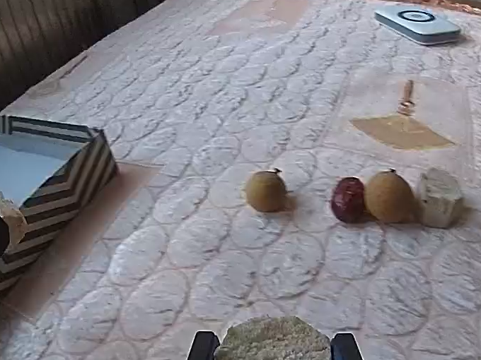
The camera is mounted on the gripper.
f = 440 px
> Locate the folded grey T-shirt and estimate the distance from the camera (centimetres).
not in the image
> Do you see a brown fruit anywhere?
yes
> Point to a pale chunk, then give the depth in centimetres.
(440,198), 21.5 centimetres
